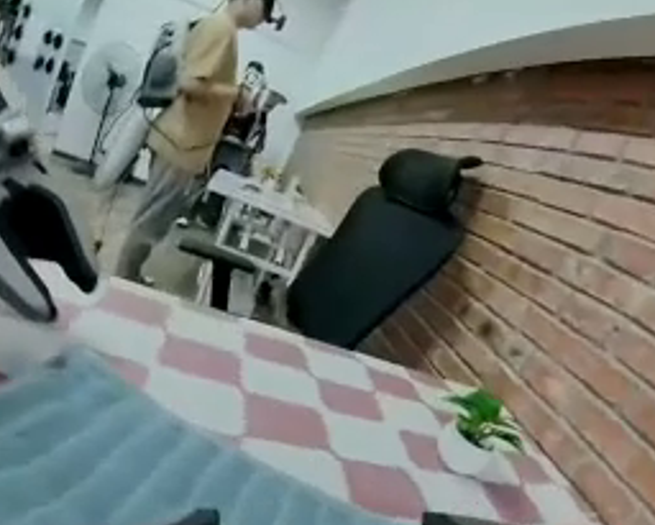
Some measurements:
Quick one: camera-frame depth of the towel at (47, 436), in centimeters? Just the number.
20.9

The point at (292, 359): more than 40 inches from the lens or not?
no

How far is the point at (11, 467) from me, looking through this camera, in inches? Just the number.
6.8

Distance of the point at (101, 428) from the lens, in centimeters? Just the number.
23.9

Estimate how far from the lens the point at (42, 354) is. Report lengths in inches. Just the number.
11.0

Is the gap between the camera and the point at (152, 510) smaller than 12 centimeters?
no

